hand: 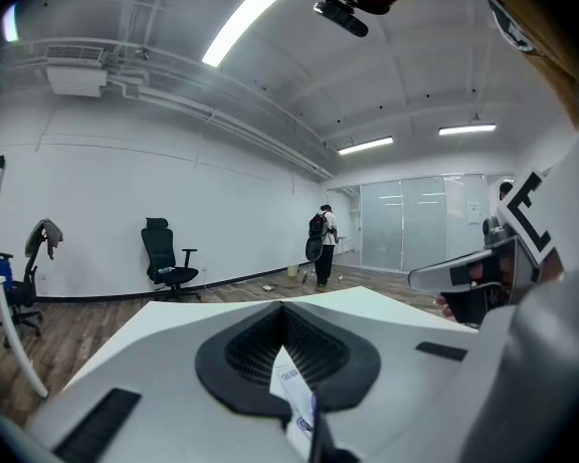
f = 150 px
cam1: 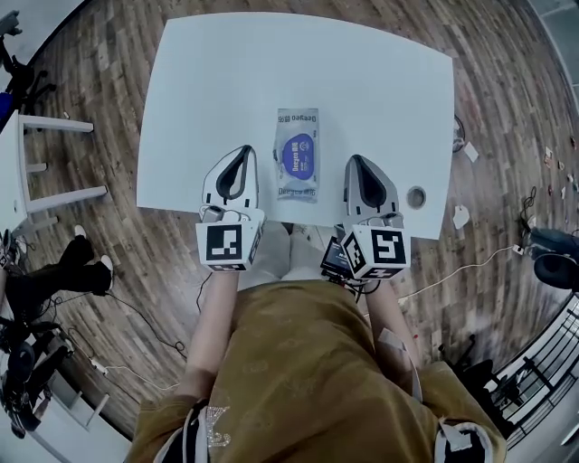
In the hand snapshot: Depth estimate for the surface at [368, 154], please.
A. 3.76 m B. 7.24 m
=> A
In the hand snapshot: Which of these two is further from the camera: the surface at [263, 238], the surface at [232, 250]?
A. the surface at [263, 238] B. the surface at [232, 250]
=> A
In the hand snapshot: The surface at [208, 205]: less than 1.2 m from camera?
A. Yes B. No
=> B
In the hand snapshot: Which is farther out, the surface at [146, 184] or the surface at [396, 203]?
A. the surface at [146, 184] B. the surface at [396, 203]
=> B
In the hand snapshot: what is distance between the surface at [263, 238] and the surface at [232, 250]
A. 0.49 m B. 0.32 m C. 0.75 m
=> C
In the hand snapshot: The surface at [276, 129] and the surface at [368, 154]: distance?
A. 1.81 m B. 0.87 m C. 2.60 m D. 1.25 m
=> C
